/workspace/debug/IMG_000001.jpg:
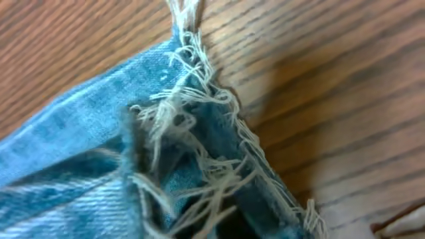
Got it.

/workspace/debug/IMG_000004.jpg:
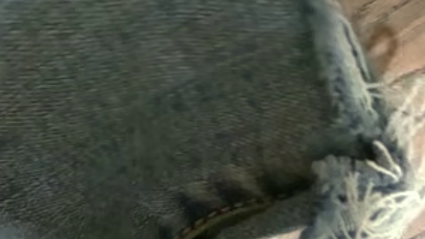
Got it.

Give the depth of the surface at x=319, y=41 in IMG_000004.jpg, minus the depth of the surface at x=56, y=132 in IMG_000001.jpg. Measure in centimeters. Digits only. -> -3.6
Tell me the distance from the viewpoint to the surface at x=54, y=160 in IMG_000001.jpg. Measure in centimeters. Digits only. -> 11.2
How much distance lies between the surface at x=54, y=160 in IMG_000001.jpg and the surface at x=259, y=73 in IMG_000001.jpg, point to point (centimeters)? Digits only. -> 11.2
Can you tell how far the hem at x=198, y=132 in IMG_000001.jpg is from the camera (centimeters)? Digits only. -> 9.0
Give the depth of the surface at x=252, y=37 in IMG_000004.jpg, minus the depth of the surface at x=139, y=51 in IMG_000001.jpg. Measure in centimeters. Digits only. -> -2.0
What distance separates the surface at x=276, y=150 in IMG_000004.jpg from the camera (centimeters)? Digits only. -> 8.2
